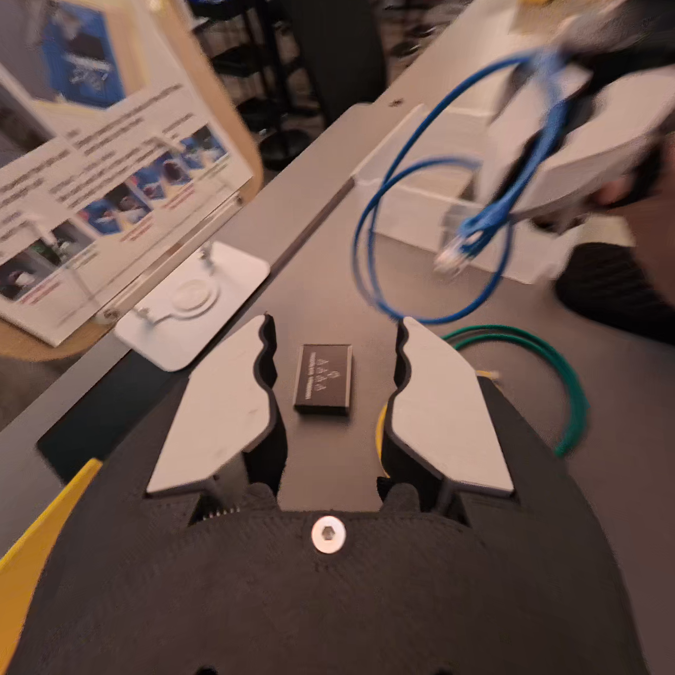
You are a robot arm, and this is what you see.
(1) what is distance of the surface at <620, 360> to the camera
A: 326 mm
B: 174 mm
Solution: A
(2) How long would a straight line from the surface at <147, 32> to the surface at <620, 360> be?
A: 922 mm
B: 2222 mm
C: 594 mm
D: 1431 mm
Solution: C
(3) Checking: how far is the surface at <506, 26> from my camera right now?
A: 915 mm
B: 1515 mm
C: 333 mm
D: 552 mm
Solution: A
(4) Say the depth of the surface at <662, 239>.
A: 431 mm
B: 733 mm
C: 149 mm
D: 254 mm
Solution: D
(5) Find the depth of the surface at <428, 441>.
A: 41 mm
B: 24 mm
C: 71 mm
D: 122 mm
Solution: C
(6) Distance between the surface at <662, 239> and the surface at <128, 190> please
A: 1823 mm
B: 1183 mm
C: 768 mm
D: 498 mm
Solution: D
